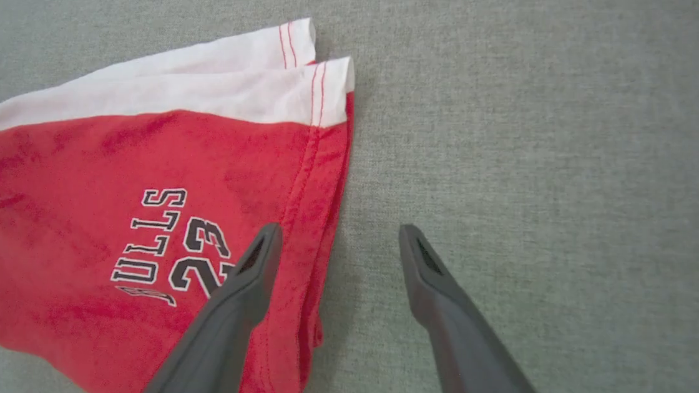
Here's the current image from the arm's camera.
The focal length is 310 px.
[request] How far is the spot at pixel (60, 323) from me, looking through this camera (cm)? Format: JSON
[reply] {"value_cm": 14.5}
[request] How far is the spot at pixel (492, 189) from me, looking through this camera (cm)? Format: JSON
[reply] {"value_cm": 12.7}
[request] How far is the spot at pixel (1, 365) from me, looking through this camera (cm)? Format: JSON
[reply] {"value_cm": 17.0}
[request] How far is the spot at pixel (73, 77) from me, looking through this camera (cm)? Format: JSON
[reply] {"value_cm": 19.1}
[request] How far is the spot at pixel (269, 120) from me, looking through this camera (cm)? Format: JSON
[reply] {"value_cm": 14.4}
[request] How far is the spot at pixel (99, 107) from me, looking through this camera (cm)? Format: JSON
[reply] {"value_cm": 16.4}
